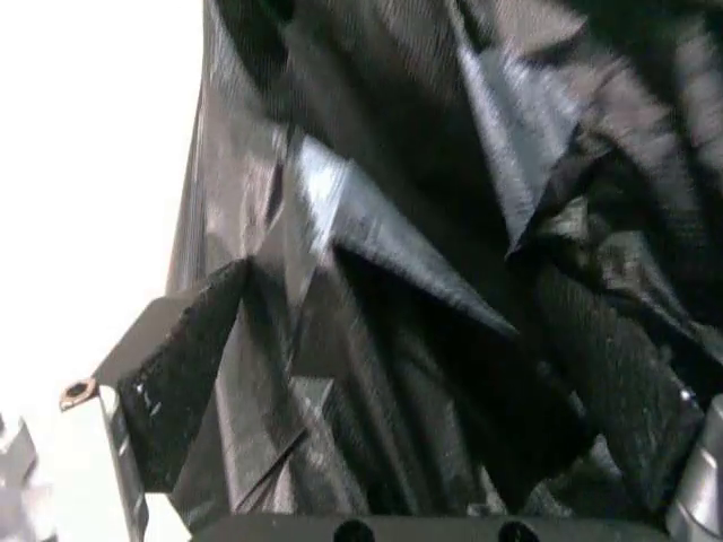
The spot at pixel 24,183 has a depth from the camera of 15.9 centimeters.
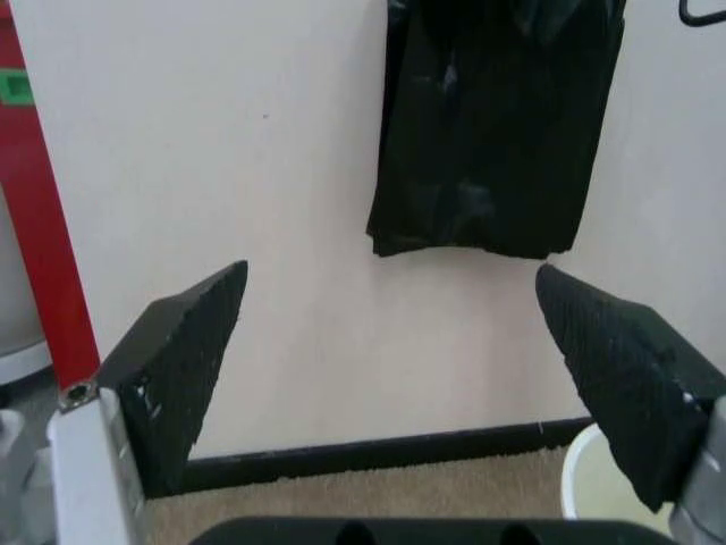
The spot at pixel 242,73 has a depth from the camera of 46.1 centimeters.
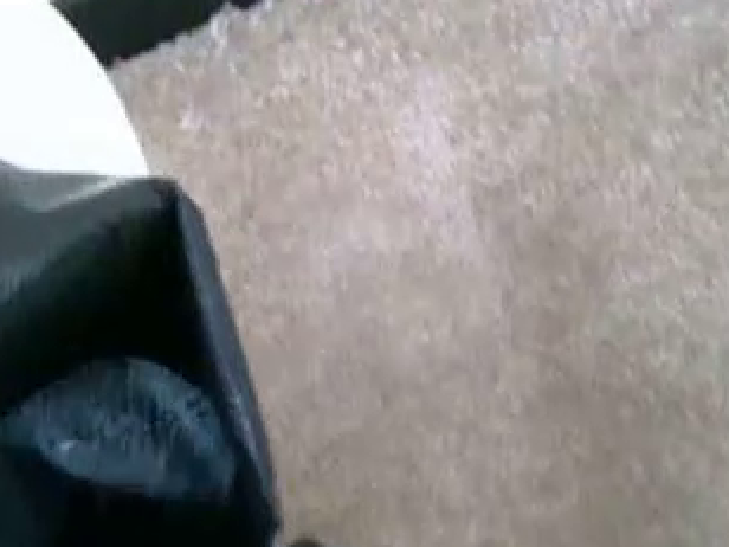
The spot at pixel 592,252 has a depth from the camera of 45.1 centimeters.
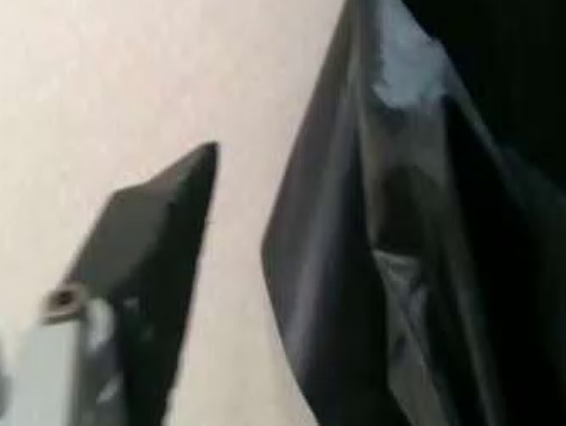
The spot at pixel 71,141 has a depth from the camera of 19.3 centimeters.
